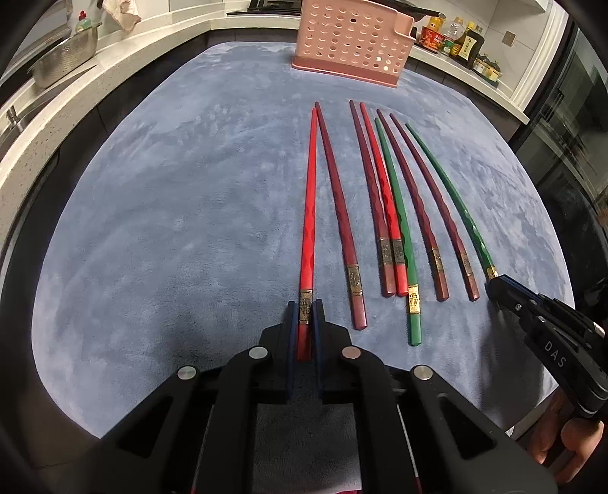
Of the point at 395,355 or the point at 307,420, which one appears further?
the point at 395,355

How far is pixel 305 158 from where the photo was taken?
0.613ft

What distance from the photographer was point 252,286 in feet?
0.435

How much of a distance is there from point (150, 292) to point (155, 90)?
1.015 feet

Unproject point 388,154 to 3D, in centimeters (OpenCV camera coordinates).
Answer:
(8.1, -8.9, 20.4)

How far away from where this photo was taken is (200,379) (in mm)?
61

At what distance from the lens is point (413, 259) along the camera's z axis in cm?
15.3

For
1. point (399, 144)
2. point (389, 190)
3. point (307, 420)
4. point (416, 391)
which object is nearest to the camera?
point (416, 391)

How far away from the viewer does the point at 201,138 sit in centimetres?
18.5

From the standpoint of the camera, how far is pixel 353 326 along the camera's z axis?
13.0cm

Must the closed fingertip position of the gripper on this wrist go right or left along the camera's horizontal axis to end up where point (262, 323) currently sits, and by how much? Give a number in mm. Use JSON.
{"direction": "left", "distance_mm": 23}

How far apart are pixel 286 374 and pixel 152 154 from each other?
213 millimetres

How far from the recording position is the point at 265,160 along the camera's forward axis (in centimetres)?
17.9

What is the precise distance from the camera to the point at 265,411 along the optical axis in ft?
0.331

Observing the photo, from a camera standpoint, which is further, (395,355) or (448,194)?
(448,194)

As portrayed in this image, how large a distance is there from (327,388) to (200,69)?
43.0 centimetres

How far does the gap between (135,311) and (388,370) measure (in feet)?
0.461

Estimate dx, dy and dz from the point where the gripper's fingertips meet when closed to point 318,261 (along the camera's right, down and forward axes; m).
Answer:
(0.009, -0.026, 0.015)

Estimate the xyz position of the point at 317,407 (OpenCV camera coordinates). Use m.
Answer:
(0.007, 0.087, 0.105)

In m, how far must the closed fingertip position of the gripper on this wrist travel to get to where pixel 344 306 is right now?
0.024

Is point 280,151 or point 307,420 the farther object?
point 280,151

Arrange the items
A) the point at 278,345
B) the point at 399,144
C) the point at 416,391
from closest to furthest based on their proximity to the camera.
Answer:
1. the point at 416,391
2. the point at 278,345
3. the point at 399,144

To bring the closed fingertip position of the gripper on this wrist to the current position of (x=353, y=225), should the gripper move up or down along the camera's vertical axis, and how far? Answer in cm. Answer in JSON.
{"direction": "up", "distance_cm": 5.0}

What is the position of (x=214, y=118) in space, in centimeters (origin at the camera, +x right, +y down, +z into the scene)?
(-9.4, -13.3, 20.3)

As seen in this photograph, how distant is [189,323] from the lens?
0.117 meters

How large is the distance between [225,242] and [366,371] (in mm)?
113

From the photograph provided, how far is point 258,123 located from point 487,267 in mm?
255
